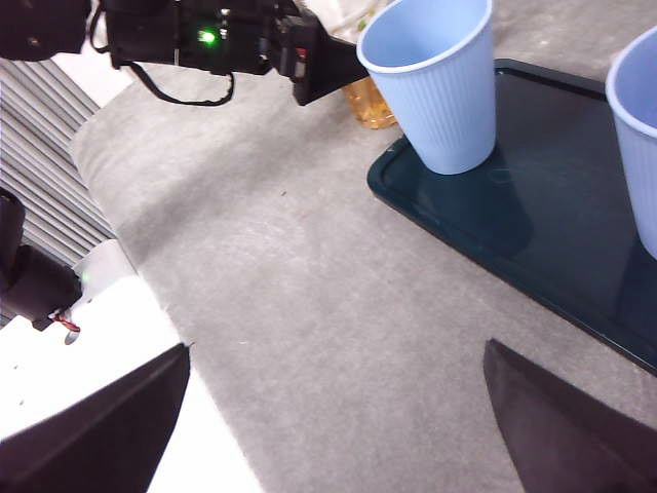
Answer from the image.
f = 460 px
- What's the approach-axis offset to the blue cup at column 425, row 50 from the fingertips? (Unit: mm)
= 250
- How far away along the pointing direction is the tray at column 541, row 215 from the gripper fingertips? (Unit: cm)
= 18.1
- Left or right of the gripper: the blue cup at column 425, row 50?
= right
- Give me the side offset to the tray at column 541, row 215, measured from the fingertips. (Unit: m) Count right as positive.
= 0.131
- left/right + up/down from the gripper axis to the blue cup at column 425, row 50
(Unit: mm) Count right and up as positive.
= (62, 81)
